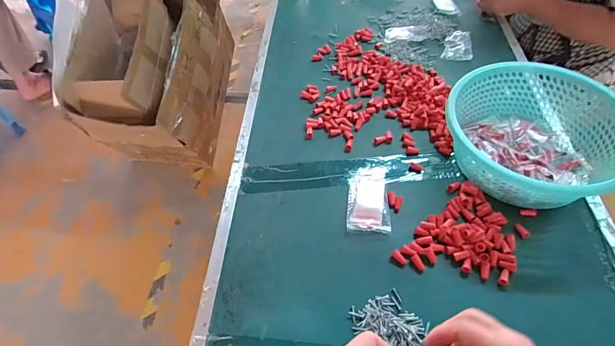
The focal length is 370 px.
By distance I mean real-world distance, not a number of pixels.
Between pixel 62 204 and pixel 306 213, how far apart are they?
1.42 meters

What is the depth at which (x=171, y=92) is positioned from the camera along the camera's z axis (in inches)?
49.11

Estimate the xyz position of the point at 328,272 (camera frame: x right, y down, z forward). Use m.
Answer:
(0.030, 0.142, 0.529)

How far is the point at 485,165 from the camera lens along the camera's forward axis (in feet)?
1.80

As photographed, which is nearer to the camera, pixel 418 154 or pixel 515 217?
pixel 515 217

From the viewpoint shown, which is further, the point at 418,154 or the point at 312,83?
the point at 312,83

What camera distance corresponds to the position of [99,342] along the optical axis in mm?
1212

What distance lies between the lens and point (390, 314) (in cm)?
48.9

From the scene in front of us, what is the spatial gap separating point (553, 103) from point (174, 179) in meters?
1.34

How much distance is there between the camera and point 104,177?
158.6 cm

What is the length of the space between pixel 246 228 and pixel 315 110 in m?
0.29

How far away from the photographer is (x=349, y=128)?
2.315ft

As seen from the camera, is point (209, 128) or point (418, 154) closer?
point (418, 154)

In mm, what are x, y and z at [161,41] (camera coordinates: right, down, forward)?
(-536, -483, 1357)

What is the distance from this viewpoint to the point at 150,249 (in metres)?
1.41

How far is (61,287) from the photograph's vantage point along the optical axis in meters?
1.35

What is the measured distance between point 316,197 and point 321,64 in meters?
0.36

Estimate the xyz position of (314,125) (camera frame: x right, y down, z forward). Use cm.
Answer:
(1.4, -9.3, 71.8)

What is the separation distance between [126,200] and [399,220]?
131.6 centimetres

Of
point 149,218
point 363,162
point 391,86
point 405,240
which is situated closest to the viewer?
point 405,240

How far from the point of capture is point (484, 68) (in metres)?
0.65

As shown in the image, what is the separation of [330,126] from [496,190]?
30.8 cm

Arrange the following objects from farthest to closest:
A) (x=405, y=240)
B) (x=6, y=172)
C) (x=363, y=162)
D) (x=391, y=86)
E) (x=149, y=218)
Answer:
(x=6, y=172) → (x=149, y=218) → (x=391, y=86) → (x=363, y=162) → (x=405, y=240)
